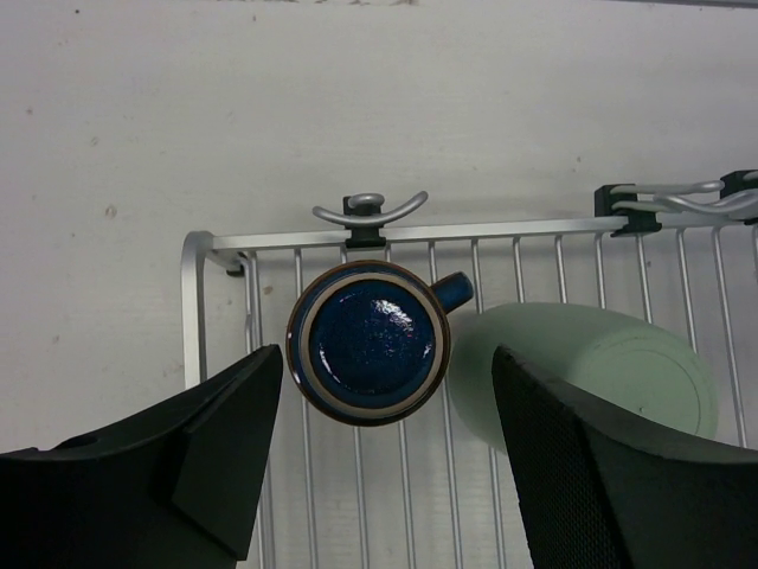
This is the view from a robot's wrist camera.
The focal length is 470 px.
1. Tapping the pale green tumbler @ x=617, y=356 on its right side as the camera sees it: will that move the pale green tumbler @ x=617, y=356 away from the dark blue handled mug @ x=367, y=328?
No.
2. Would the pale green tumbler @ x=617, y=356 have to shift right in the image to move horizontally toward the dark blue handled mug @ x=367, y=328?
No.
